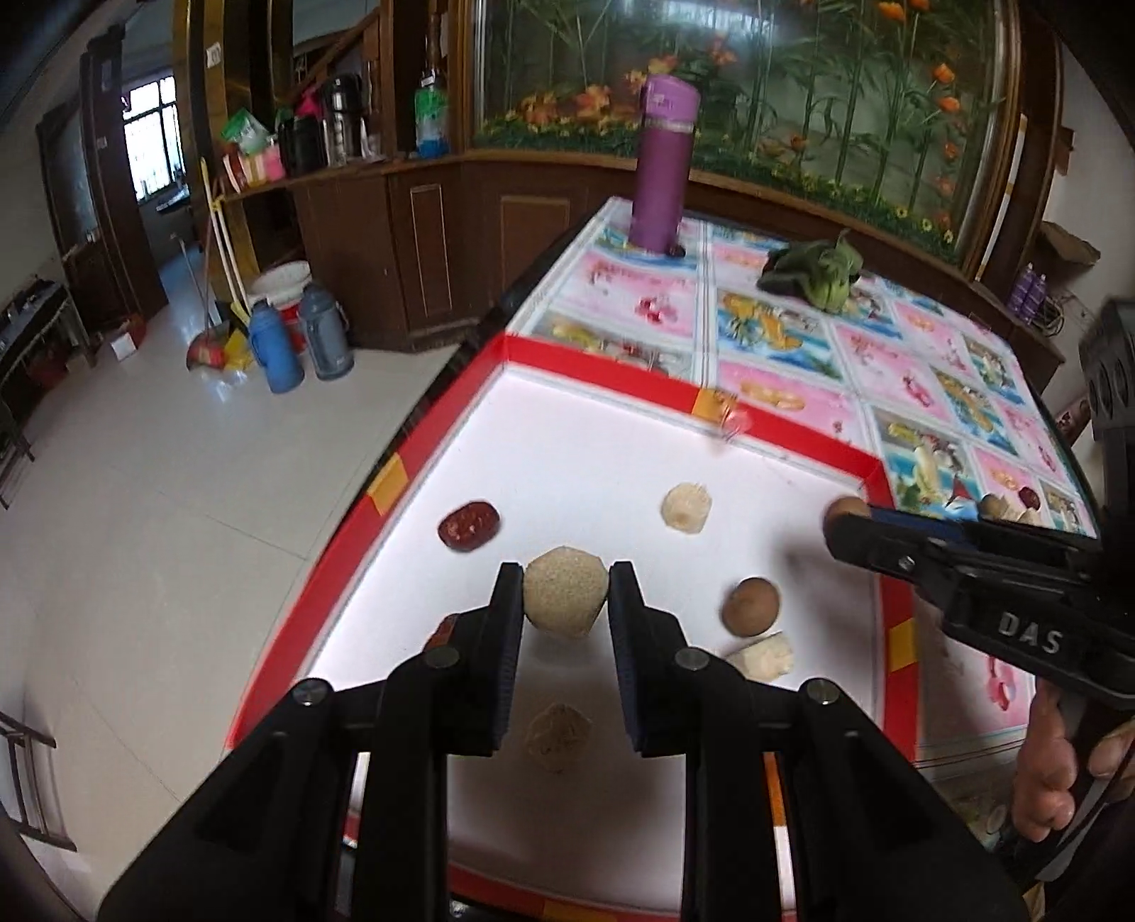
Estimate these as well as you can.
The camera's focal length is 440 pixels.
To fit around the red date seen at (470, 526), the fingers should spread 1.9 cm.
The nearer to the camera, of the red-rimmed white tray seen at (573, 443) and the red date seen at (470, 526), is the red date.
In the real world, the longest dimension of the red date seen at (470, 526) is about 2.7 cm.
